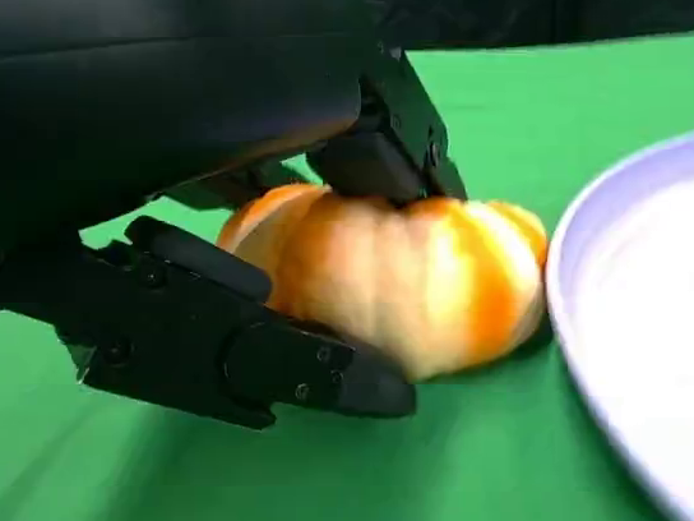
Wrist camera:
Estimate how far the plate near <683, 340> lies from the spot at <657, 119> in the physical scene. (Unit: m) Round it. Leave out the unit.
0.17
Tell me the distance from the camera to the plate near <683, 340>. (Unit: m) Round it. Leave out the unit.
0.13
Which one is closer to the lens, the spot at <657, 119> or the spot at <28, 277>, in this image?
spot at <28, 277>
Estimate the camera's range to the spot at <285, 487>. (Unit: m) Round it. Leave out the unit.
0.13
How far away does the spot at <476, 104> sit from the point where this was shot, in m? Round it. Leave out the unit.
0.32
